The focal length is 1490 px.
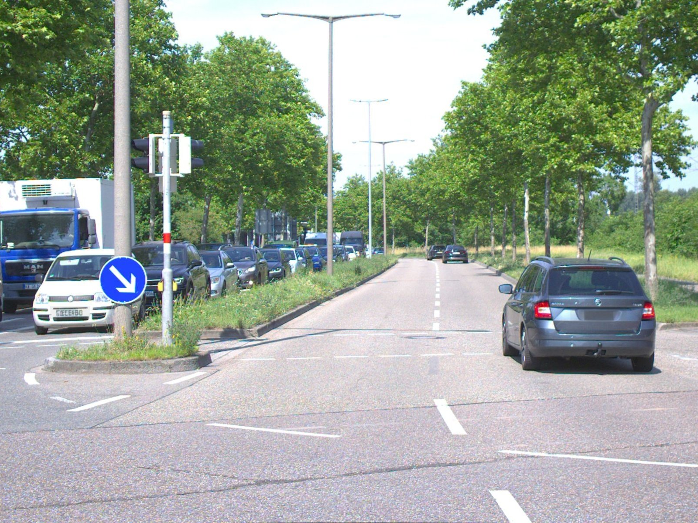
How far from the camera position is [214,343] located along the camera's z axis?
23441 millimetres

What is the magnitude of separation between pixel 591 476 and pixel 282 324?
55.9ft

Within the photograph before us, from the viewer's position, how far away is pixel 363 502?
361 inches

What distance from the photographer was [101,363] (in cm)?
1866

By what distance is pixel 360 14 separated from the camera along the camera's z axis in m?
56.3

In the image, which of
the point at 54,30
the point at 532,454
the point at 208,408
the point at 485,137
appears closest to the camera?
the point at 532,454

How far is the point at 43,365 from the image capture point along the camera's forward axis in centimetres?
1937

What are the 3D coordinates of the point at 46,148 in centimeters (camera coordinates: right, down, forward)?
(-1019, -376, 5024)

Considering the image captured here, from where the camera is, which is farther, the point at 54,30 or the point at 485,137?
the point at 485,137

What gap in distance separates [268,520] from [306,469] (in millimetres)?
1964

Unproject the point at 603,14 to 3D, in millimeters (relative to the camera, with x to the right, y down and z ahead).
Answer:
(5546, -5369, 32597)

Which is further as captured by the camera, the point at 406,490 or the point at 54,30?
the point at 54,30

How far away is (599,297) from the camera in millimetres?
17907

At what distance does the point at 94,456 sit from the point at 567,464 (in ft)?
11.5

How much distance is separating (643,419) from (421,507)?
17.3 feet

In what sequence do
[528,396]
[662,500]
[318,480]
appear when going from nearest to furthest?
1. [662,500]
2. [318,480]
3. [528,396]

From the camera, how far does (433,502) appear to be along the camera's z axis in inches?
358

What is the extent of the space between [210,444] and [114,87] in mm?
42080

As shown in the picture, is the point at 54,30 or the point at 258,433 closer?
the point at 258,433

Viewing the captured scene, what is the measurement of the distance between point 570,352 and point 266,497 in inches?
355

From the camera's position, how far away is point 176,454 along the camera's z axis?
11.4m

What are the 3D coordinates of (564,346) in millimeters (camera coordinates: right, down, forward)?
(2555, 998, 17694)

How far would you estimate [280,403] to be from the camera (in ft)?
49.7
